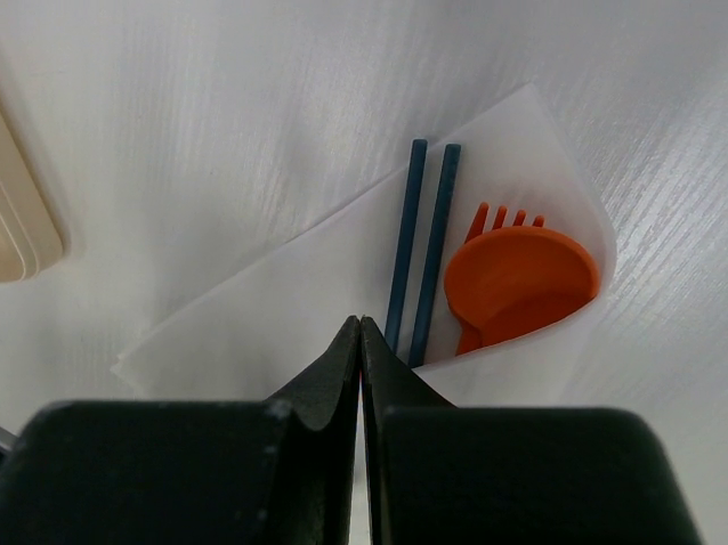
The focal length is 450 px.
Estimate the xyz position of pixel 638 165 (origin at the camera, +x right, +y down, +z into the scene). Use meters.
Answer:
(0.073, -0.028, 0.118)

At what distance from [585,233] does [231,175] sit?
0.12m

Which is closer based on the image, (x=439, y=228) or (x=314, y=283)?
(x=439, y=228)

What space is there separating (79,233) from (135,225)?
1.33 inches

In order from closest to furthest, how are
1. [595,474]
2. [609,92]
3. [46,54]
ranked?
[595,474]
[609,92]
[46,54]

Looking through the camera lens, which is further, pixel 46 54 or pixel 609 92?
pixel 46 54

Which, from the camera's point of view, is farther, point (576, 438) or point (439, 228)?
point (439, 228)

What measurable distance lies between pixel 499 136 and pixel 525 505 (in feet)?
0.37

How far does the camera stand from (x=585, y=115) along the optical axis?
0.12m

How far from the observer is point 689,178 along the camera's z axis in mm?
115

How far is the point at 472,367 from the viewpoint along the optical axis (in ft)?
0.47

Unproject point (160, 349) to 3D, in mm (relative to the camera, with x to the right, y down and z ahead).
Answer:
(-96, 36, 210)

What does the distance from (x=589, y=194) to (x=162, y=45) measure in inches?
5.58

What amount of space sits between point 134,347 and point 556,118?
0.20 metres

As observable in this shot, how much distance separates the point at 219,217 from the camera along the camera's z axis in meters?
0.17

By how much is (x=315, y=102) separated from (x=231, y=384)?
0.13 meters

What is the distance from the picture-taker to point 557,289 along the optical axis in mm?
120

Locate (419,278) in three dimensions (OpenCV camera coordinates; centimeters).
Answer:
(1.9, 0.2, 15.1)

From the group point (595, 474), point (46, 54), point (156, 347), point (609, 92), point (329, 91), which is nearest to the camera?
point (595, 474)

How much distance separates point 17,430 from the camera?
0.29 metres

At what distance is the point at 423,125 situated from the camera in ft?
0.43

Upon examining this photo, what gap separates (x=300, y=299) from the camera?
0.562 ft

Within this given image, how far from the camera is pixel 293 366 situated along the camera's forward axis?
18.7cm
